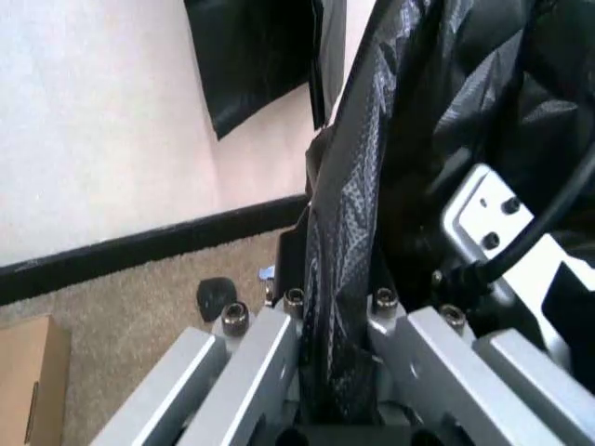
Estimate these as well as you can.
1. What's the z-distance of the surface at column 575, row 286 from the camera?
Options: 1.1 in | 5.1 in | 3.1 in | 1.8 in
5.1 in
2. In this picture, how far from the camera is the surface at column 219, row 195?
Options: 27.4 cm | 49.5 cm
49.5 cm
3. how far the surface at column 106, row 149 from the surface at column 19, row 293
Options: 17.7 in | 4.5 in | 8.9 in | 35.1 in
8.9 in
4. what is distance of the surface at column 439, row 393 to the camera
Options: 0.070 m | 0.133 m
0.070 m
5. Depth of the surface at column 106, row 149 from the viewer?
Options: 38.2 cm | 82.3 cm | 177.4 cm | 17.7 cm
38.2 cm
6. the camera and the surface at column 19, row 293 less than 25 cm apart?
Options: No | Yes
No
